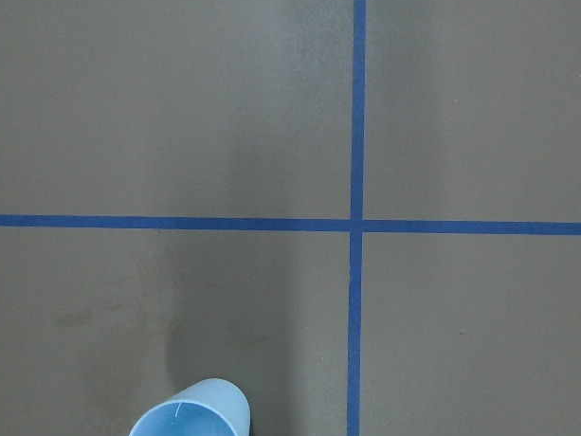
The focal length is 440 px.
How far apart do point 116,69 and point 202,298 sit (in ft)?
0.678

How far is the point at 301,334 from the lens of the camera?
35.1cm

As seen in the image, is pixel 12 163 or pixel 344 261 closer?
pixel 344 261

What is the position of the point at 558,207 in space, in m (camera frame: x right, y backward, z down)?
(0.210, -0.340, -0.009)

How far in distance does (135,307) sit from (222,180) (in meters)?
0.127

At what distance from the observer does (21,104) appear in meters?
0.377

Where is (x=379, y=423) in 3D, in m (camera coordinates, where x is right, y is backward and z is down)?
(0.070, -0.343, 0.162)

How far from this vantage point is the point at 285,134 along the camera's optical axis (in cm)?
35.9

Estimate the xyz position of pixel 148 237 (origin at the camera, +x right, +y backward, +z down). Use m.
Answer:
(-0.118, -0.363, 0.016)

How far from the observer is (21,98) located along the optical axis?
0.377 meters

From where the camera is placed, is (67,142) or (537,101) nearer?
(537,101)

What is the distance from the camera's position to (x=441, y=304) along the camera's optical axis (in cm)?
34.4

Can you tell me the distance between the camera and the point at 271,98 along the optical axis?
0.361 m

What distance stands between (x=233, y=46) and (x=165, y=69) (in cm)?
6.1

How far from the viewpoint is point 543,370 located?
336 millimetres

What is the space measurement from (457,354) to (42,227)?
0.356 m

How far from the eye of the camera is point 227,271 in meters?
0.357

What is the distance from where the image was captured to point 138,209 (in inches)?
14.37

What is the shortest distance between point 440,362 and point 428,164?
0.157 meters

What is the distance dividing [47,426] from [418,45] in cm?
43.7

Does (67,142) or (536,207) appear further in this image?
(67,142)
